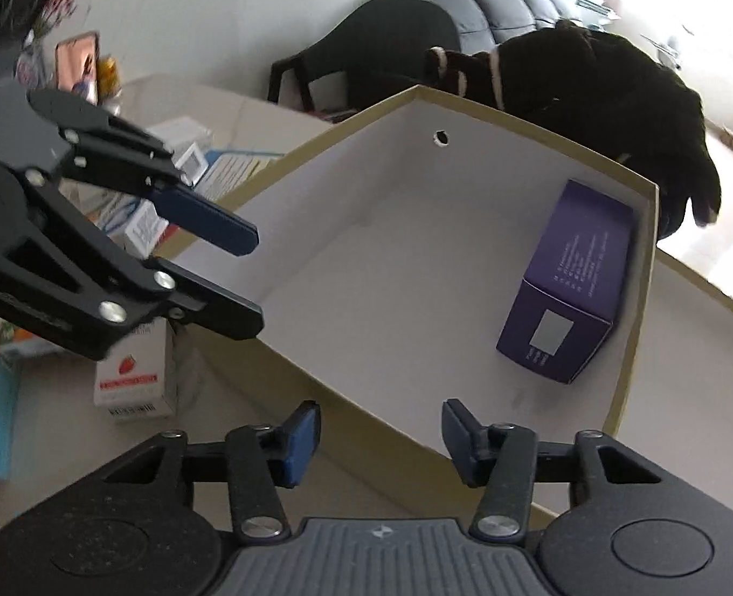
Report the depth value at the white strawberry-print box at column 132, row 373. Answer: 24.8 cm
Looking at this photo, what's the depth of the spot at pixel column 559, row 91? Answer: 71.3 cm
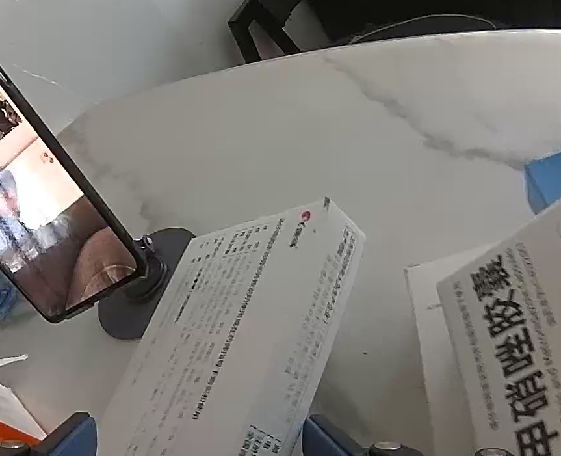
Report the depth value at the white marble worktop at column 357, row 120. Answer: 32.1 cm
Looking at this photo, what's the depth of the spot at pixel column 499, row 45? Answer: 30.6 cm
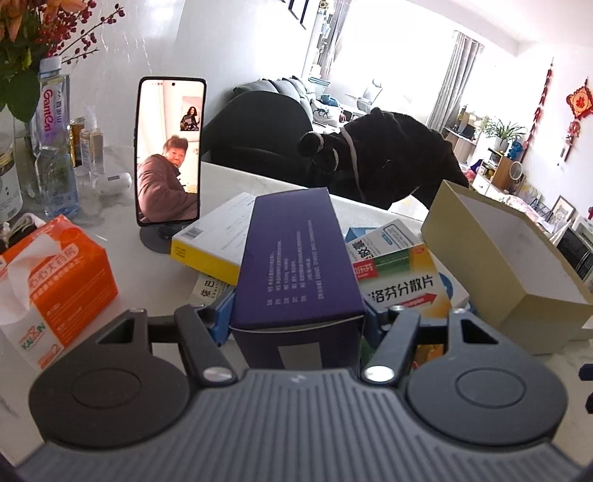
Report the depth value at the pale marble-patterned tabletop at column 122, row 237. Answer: 30.9 cm
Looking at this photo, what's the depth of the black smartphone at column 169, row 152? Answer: 26.4 cm
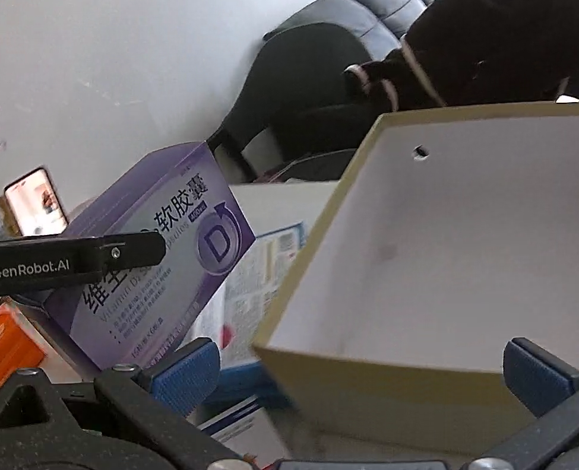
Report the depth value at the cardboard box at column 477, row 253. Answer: 40.1 cm
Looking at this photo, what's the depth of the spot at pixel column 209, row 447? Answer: 6.5 cm
